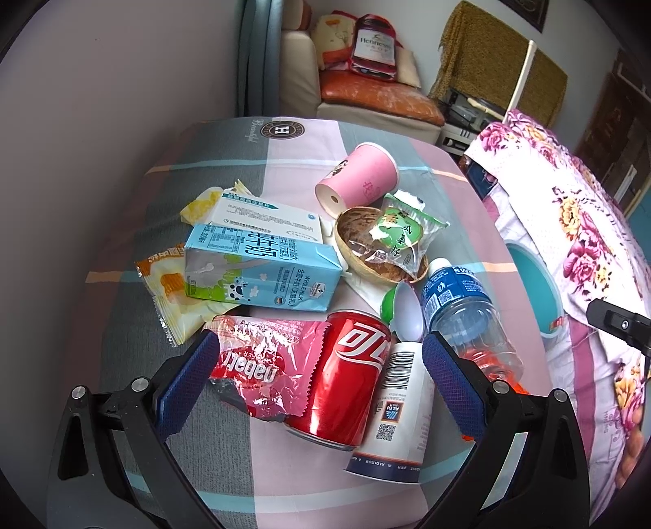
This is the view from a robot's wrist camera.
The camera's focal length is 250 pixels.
(1) Please verify whether the lens is less than 160 mm from the brown bowl located at (x=352, y=227).
Solution: No
(2) As seen in the photo, which lies farther from the camera: the pink paper cup located at (x=362, y=179) or the pink snack wrapper located at (x=261, y=366)? Tell me briefly.
Solution: The pink paper cup is deeper.
(3) Find the real distance, not the image one, between the brown bowl located at (x=352, y=227) and the checked tablecloth located at (x=285, y=159). Tell me briefly.
Solution: That's roughly 150 mm.
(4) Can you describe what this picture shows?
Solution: A black two-fingered gripper is over a cloth-covered table with a pile of drink containers, wrappers and other packaging, in a room with a chair and a bed.
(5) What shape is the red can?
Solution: It is a cylinder.
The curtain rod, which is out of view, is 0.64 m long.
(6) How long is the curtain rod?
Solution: 0.64 m
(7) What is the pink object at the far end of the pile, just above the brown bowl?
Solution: A paper cup
(8) So is the checked tablecloth located at (x=285, y=159) further from the camera than 600 mm, would you say?
Solution: No
